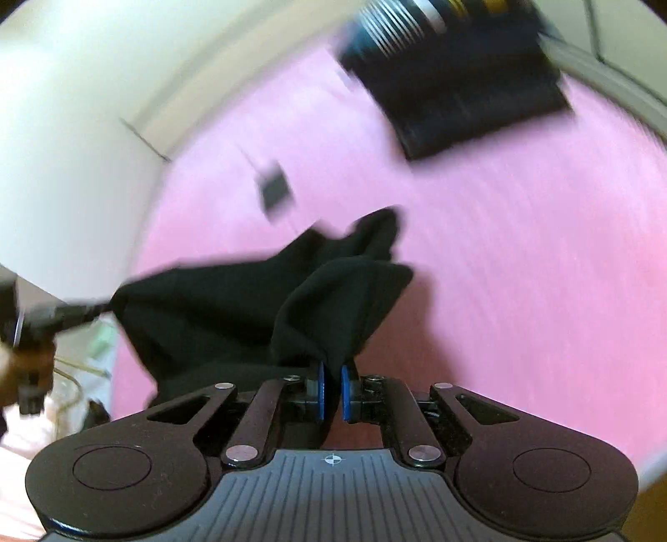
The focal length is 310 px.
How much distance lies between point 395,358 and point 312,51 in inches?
60.31

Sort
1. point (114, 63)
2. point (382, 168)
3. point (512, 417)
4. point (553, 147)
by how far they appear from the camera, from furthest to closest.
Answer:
point (114, 63) > point (382, 168) > point (553, 147) > point (512, 417)

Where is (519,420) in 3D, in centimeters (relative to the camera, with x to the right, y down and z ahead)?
(4.9, 3.4, 6.2)

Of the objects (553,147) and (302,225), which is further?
(302,225)

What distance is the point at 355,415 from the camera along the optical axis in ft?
0.314

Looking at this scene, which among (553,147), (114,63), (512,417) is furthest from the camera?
(114,63)

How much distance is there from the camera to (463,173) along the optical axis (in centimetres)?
45.3

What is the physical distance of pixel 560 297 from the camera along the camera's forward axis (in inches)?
12.05

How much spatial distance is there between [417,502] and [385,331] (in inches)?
14.67

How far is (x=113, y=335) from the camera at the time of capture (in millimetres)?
939

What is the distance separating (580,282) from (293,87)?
3.894 ft

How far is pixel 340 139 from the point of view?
2.199ft

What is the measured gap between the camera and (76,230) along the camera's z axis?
3.158ft

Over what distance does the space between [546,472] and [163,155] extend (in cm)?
200.5

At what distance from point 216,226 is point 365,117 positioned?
482mm

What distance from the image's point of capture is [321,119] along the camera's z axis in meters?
0.773

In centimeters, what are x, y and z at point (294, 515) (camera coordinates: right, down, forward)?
(-0.5, 3.7, 4.0)

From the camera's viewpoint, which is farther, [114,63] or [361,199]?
[114,63]

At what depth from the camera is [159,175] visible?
1500mm

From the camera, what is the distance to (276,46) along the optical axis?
1339mm

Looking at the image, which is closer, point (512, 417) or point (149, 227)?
point (512, 417)

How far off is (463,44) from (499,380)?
0.425 metres

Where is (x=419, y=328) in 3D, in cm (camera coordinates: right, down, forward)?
(12.2, 5.3, 38.7)
